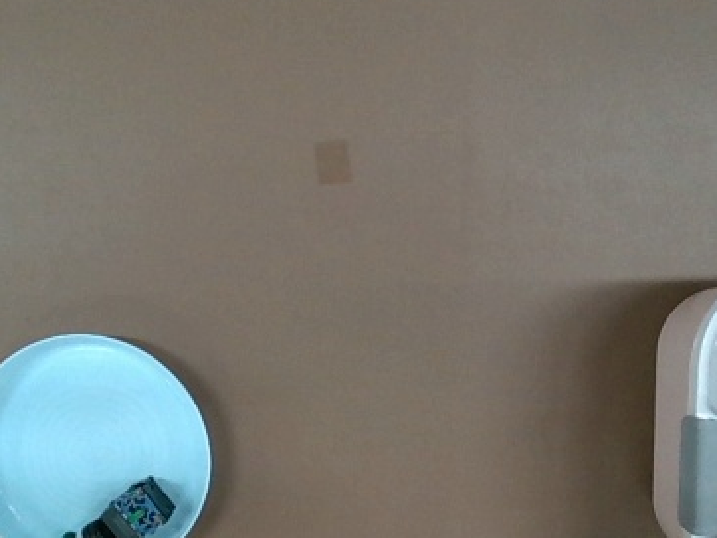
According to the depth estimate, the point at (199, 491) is 55 centimetres from the camera.
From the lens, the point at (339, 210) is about 56 centimetres away.
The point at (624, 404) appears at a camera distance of 55 centimetres.
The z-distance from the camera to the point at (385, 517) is 56 centimetres.
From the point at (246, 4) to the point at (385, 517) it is 38 centimetres.
